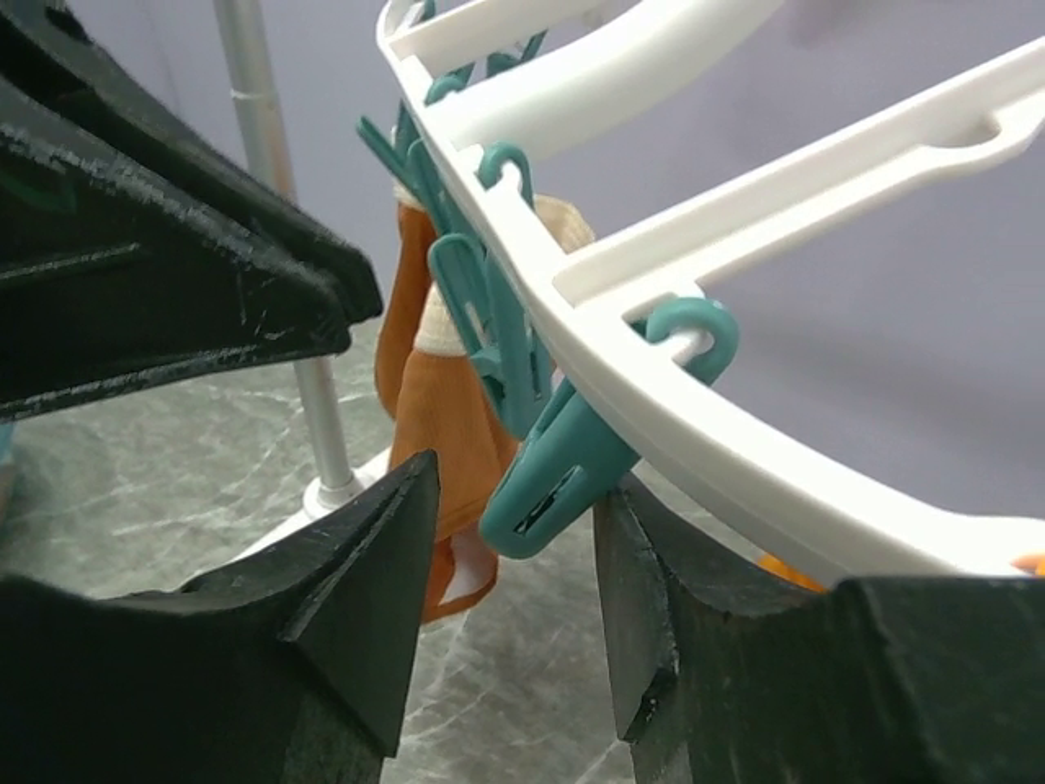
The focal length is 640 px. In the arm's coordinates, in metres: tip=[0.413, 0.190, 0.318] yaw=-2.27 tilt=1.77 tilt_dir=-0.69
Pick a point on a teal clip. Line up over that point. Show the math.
Teal clip: pixel (572, 458)
Where the gripper would land: (511, 468)
Gap right in the image ≈ 0.012 m
Gap up in the image ≈ -0.020 m
Image right, in the arm's axes = (cos(yaw), sin(yaw)) = (cos(-2.27), sin(-2.27)) = (-0.644, -0.765)
Image up, in the arm's axes = (-sin(yaw), cos(yaw)) = (0.765, -0.644)
Move = gap right · image right + gap up · image up = 0.012 · (-0.644, -0.765) + (-0.020) · (0.765, -0.644) = (-0.023, 0.004) m
Target = tip + move = (0.413, 0.190) + (-0.023, 0.004) = (0.390, 0.194) m
Distance to move = √((-0.023)² + 0.004²) = 0.023 m
Already lined up (within 0.02 m)? 0.023 ≥ 0.02, so no
